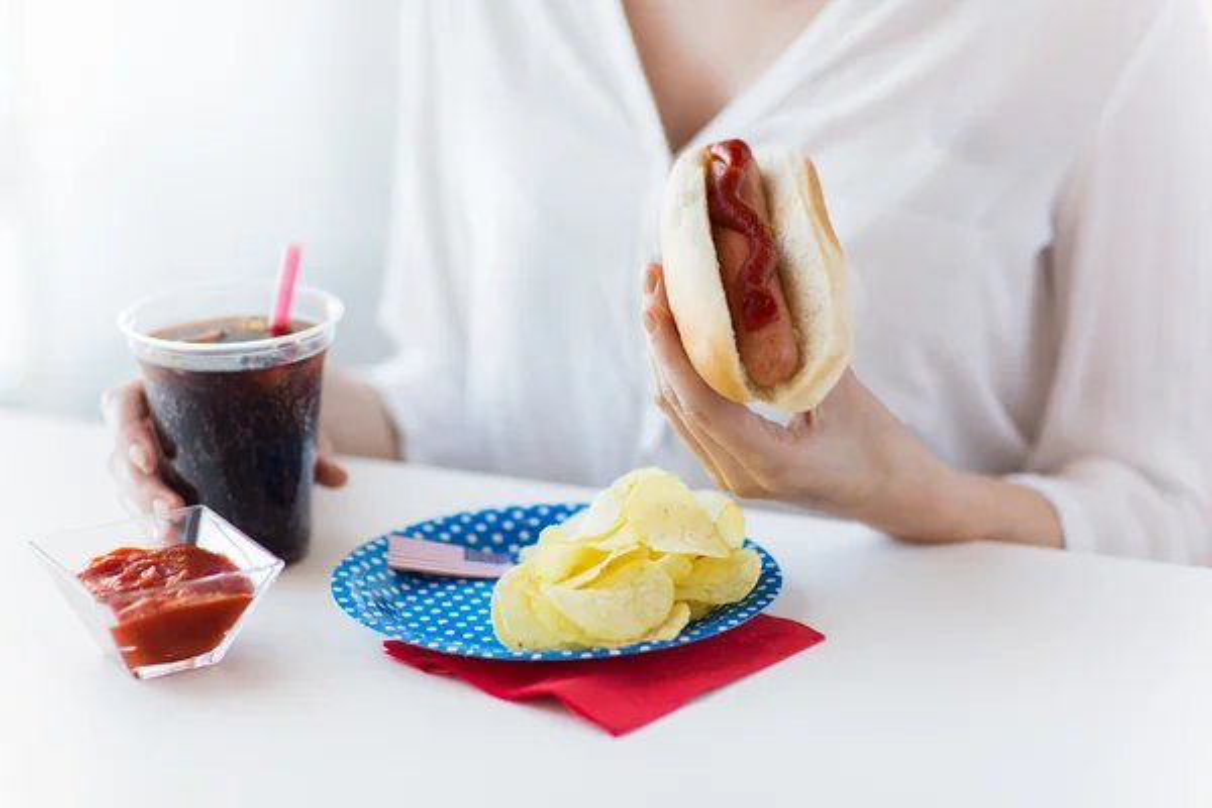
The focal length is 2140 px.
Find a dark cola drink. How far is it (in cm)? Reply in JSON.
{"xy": [239, 407], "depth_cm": 92.1}
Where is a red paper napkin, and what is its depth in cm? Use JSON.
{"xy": [627, 675], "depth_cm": 84.0}
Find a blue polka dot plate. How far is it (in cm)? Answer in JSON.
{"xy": [469, 600], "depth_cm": 90.9}
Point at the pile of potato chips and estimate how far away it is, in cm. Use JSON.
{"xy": [627, 568], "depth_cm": 84.2}
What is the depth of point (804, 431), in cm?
91.7
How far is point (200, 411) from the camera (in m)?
0.922
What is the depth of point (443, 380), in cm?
126.0
